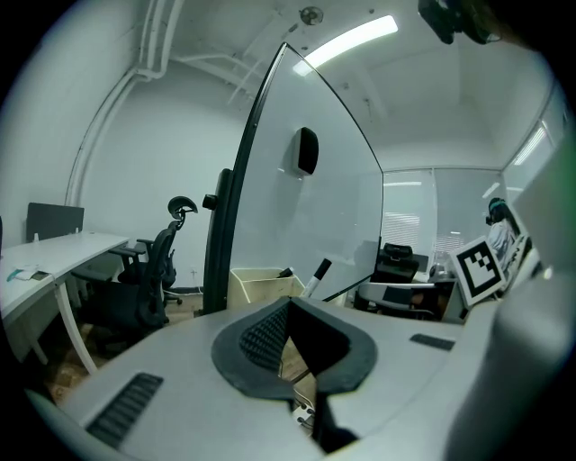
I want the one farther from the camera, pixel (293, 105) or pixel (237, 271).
Pixel (293, 105).
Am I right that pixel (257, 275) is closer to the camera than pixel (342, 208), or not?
Yes.
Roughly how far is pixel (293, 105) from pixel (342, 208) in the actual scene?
Approximately 37.6 cm.
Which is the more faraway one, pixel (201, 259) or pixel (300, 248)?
Pixel (201, 259).
